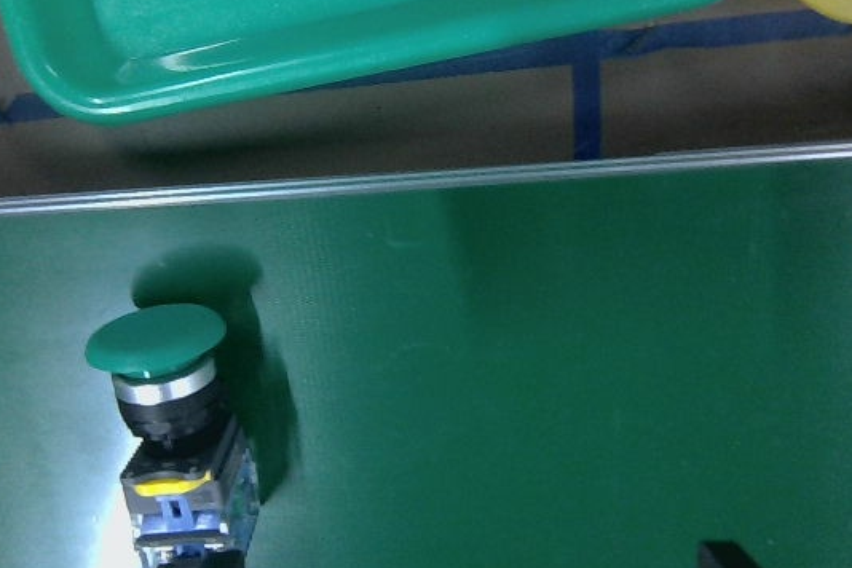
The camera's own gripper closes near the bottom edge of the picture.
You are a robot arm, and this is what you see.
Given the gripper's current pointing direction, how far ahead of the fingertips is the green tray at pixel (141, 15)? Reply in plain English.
The fingertips would draw even with the green tray at pixel (141, 15) after a forward move of 0.119m.
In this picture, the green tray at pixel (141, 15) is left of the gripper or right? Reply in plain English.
The lateral correction needed for the green tray at pixel (141, 15) is to the left.
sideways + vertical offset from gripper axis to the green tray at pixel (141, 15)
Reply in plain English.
Aligning the claw with the green tray at pixel (141, 15) in the gripper's own frame takes 0.108m left and 0.145m up.
